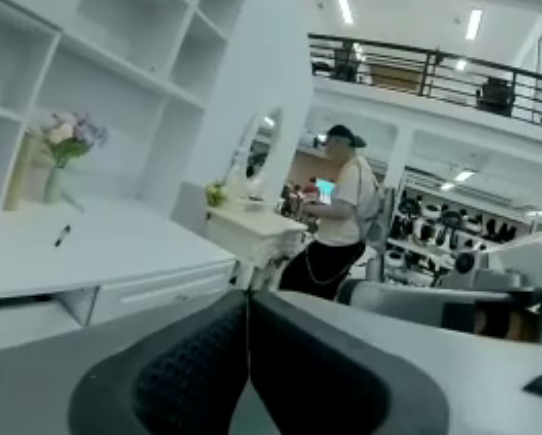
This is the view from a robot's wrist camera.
* **lens-to-desk at (31, 232) distance:** 2.2 ft
* **point (220, 232) observed depth:** 6.7 ft
* **point (220, 3)–the desk at (31, 232) distance:** 4.2 ft
* **point (286, 1) or point (481, 331) in front:** point (481, 331)
* **Euclidean distance point (286, 1) to point (220, 232):** 5.9 ft
